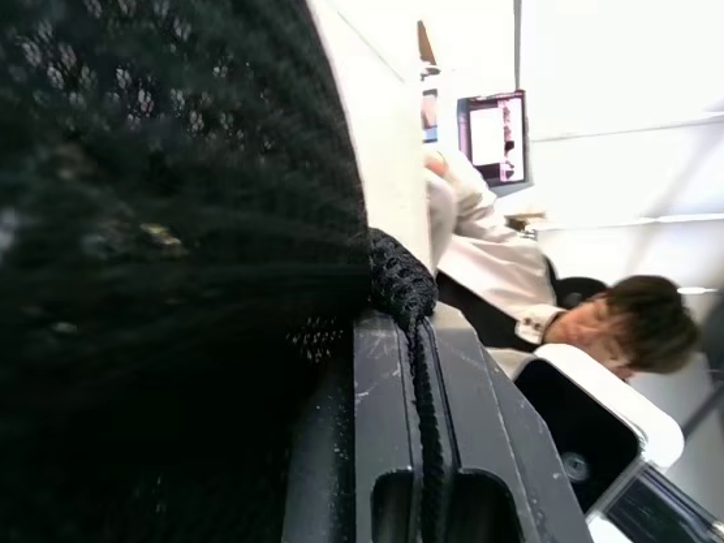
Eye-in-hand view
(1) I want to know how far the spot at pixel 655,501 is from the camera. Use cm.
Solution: The depth is 12.9 cm.
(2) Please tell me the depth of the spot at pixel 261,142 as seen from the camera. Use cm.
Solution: I'd estimate 7.0 cm.
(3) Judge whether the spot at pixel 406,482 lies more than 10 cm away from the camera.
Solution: No
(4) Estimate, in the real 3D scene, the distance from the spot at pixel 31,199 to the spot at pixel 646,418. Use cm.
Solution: Just about 15.0 cm.
